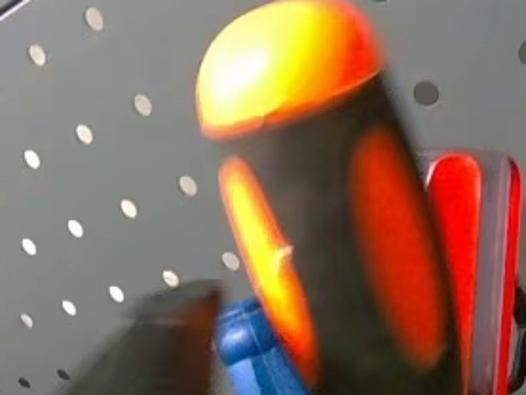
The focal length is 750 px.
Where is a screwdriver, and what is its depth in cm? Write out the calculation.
Pixel: (335, 232)
Opposite edges: (274, 326), (445, 273)
Apparent size = sqrt((445 - 274)^2 + (326 - 273)^2) = 179 px
Actual size: about 2.3 cm
Depth = focal length * actual size / apparent size = 750 * 2.3 / 179 = 9.6 cm
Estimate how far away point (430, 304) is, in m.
0.097
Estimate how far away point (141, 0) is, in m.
0.200
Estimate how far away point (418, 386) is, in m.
0.102
